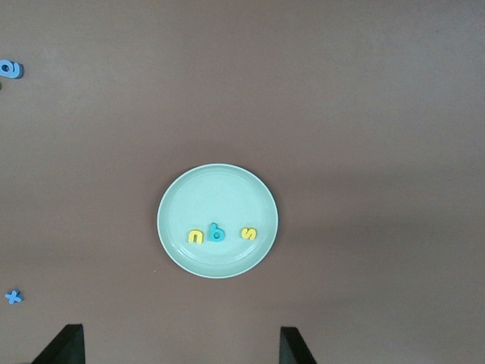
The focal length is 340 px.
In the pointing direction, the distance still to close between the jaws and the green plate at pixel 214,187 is 40.5 centimetres.
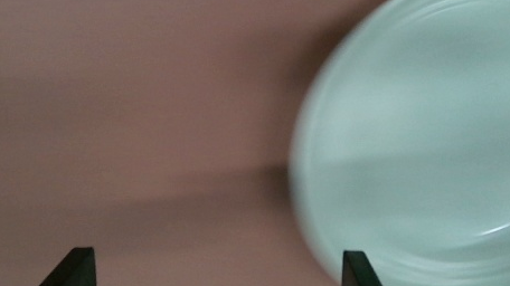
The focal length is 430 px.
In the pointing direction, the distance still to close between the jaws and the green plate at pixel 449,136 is 7.5 centimetres.
